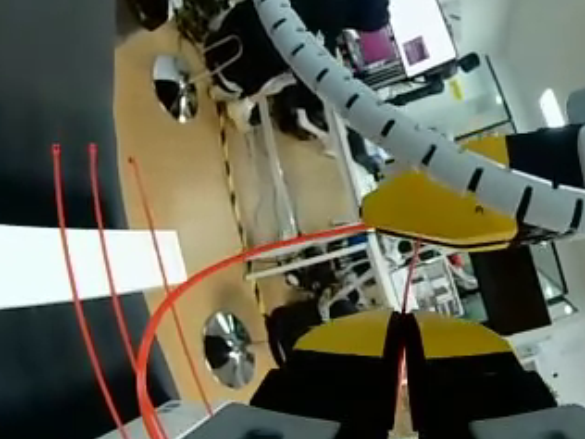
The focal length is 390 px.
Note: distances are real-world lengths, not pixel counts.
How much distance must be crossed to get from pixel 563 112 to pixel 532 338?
2.75 meters

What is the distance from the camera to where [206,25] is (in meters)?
2.29

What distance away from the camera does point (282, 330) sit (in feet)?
5.27

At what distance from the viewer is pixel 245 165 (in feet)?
8.13

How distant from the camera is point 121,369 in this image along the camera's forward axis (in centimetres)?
43.5

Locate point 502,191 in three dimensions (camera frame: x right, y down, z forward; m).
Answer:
(0.038, -0.004, 0.064)

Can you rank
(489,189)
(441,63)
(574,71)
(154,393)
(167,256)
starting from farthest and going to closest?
1. (574,71)
2. (441,63)
3. (154,393)
4. (167,256)
5. (489,189)

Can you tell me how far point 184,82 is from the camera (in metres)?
1.94

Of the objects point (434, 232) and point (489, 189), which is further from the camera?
point (434, 232)

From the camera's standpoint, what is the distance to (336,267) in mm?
3107

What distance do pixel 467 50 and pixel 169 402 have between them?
5.99 metres

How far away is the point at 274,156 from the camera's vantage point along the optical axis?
2.47m

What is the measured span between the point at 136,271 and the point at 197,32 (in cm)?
220.5

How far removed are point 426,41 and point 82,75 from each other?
83.55 inches

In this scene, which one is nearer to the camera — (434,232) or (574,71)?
(434,232)

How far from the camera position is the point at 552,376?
147.55 inches

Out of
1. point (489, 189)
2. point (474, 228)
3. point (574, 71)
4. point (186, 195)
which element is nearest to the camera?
point (489, 189)

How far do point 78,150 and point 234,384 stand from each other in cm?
152.4

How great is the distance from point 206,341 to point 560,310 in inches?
206.43

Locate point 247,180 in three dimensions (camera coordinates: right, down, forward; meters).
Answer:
(-0.288, -0.235, 2.456)

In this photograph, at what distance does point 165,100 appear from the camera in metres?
1.84

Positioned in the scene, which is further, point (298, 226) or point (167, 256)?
point (298, 226)

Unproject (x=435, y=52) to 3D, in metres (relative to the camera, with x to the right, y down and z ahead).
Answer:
(0.826, -0.983, 2.042)
